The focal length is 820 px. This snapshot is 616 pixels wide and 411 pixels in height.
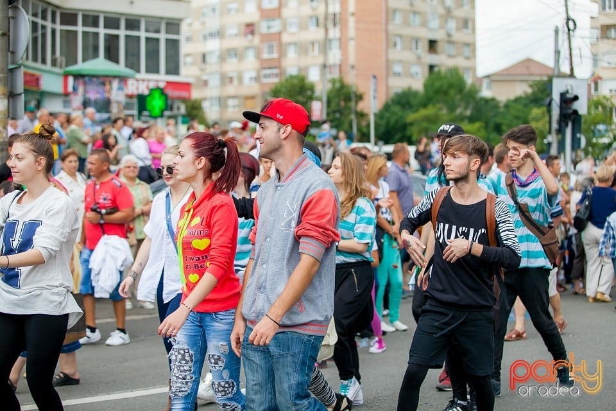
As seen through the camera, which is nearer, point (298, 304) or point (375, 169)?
point (298, 304)

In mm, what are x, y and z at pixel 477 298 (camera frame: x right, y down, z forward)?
(1042, 575, 5027)

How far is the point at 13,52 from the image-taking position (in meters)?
9.89

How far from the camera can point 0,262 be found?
15.8ft

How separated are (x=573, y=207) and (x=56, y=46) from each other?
2861 centimetres

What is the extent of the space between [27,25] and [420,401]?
6.51 meters

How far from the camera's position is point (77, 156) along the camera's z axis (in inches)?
397

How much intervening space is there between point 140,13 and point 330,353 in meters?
36.3

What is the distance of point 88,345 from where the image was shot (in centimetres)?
901

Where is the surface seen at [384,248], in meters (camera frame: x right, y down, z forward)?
(0.91, 0.51, 9.66)

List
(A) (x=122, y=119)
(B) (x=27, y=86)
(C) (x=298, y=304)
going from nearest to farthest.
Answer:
1. (C) (x=298, y=304)
2. (A) (x=122, y=119)
3. (B) (x=27, y=86)

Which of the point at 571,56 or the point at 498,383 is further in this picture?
the point at 571,56

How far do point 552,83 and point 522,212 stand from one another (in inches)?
543

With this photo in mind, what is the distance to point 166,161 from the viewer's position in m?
6.26

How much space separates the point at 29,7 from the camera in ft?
108

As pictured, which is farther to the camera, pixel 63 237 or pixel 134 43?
pixel 134 43

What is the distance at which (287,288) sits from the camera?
13.1 ft

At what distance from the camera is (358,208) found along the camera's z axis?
667cm

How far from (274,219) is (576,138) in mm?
16541

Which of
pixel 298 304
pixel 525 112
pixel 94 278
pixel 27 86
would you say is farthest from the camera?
pixel 525 112

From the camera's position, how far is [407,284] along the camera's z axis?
13562 millimetres

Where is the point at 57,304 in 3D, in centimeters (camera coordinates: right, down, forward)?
(-154, 61, 503)

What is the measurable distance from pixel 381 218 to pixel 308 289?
5.22 metres
